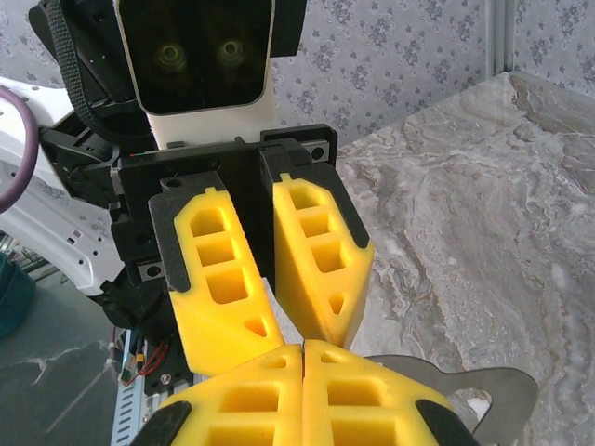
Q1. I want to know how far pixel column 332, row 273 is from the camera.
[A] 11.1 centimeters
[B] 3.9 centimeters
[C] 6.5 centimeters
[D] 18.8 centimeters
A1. [A]

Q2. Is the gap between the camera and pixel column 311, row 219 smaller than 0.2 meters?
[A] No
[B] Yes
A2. [B]

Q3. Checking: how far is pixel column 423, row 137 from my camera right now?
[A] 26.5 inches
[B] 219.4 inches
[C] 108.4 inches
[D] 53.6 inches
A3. [A]

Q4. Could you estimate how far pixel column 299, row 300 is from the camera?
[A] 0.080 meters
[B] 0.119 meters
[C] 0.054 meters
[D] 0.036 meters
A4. [B]

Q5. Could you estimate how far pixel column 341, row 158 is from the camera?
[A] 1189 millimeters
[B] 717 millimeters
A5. [B]

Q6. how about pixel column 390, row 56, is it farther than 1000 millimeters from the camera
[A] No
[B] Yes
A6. [A]

